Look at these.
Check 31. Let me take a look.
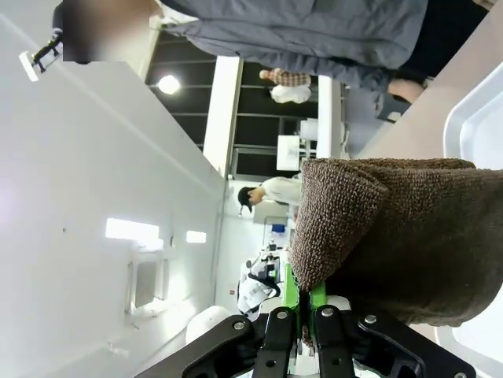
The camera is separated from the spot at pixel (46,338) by 5 ft.
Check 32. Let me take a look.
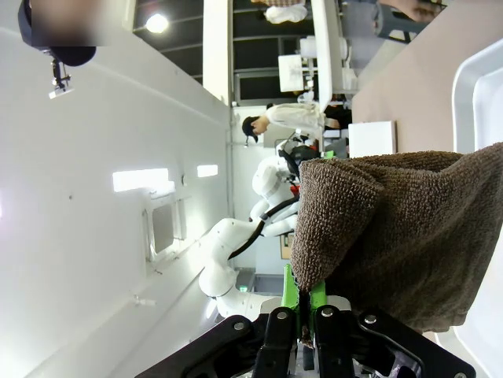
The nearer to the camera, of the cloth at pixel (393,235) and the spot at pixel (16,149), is the cloth at pixel (393,235).
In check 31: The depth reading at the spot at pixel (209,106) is 19 ft.
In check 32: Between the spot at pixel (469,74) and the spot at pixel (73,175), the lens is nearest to the spot at pixel (469,74).
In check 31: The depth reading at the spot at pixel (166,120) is 11 ft.
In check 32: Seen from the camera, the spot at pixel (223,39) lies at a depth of 17 ft.
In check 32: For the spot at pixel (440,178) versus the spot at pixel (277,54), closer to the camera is the spot at pixel (440,178).
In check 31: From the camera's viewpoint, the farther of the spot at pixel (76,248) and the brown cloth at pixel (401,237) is the spot at pixel (76,248).
